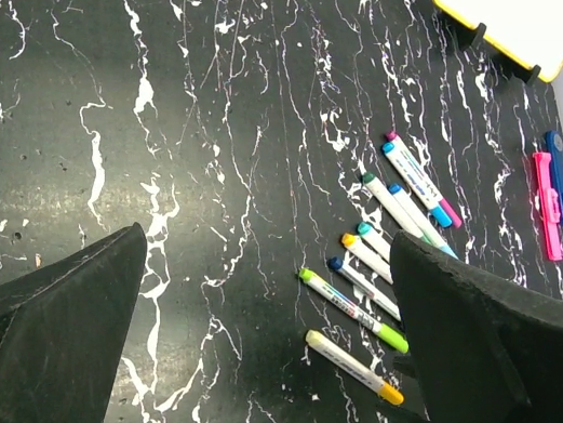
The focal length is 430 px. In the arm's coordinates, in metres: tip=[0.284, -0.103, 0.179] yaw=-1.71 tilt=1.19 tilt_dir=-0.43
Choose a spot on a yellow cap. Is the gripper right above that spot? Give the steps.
Yellow cap: at (389, 394)
Going straight down, the gripper lands at: (125, 255)
Error right in the image ≈ 0.242 m
Error up in the image ≈ -0.118 m
Image right, in the arm's axes = (cos(yaw), sin(yaw)) = (cos(-1.71), sin(-1.71)) = (-0.139, -0.990)
Image up, in the arm's axes = (-sin(yaw), cos(yaw)) = (0.990, -0.139)
Move = error right · image right + error up · image up = 0.242 · (-0.139, -0.990) + (-0.118) · (0.990, -0.139) = (-0.150, -0.223) m
Target = tip + move = (0.284, -0.103) + (-0.150, -0.223) = (0.134, -0.326) m
Distance to move = √((-0.150)² + (-0.223)²) = 0.269 m
Lined up (within 0.02 m)? 0.269 ≥ 0.02, so no
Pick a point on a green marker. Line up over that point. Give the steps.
Green marker: at (384, 332)
Going straight down, the gripper lands at: (125, 255)
Error right in the image ≈ 0.236 m
Error up in the image ≈ -0.064 m
Image right, in the arm's axes = (cos(yaw), sin(yaw)) = (cos(-1.71), sin(-1.71)) = (-0.139, -0.990)
Image up, in the arm's axes = (-sin(yaw), cos(yaw)) = (0.990, -0.139)
Move = error right · image right + error up · image up = 0.236 · (-0.139, -0.990) + (-0.064) · (0.990, -0.139) = (-0.096, -0.225) m
Target = tip + move = (0.284, -0.103) + (-0.096, -0.225) = (0.188, -0.328) m
Distance to move = √((-0.096)² + (-0.225)²) = 0.245 m
Lined up before the move (within 0.02 m)? 0.245 ≥ 0.02, so no
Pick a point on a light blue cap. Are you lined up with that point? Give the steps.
Light blue cap: at (336, 264)
Going straight down, the gripper lands at: (125, 255)
Error right in the image ≈ 0.182 m
Error up in the image ≈ -0.003 m
Image right, in the arm's axes = (cos(yaw), sin(yaw)) = (cos(-1.71), sin(-1.71)) = (-0.139, -0.990)
Image up, in the arm's axes = (-sin(yaw), cos(yaw)) = (0.990, -0.139)
Move = error right · image right + error up · image up = 0.182 · (-0.139, -0.990) + (-0.003) · (0.990, -0.139) = (-0.028, -0.180) m
Target = tip + move = (0.284, -0.103) + (-0.028, -0.180) = (0.256, -0.283) m
Distance to move = √((-0.028)² + (-0.180)²) = 0.182 m
Lined up (within 0.02 m)? 0.182 ≥ 0.02, so no
